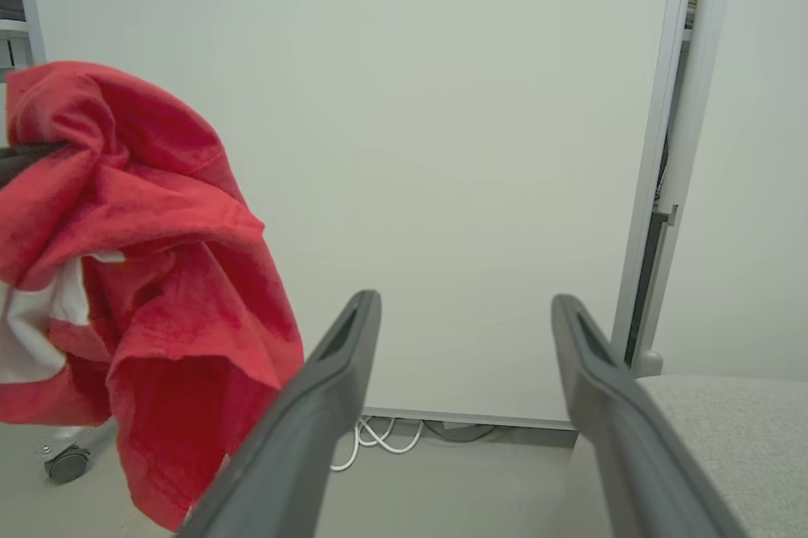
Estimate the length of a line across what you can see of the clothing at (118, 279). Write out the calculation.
True size ≈ 14.2 cm
Endpoints: (32, 422), (211, 128)
Size in the image = √((211 - 32)² + (422 - 128)²) = 344 px
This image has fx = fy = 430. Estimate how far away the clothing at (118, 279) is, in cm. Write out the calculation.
Depth = focal length · true size / size in the image = 430 · 14.2 / 344 = 17.8 cm
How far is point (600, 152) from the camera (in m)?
0.658
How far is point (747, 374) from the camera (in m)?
0.774
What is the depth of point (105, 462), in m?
0.788
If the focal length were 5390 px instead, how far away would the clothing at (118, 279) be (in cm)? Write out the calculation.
Depth = focal length · true size / size in the image = 5390 · 14.2 / 344 = 222.5 cm
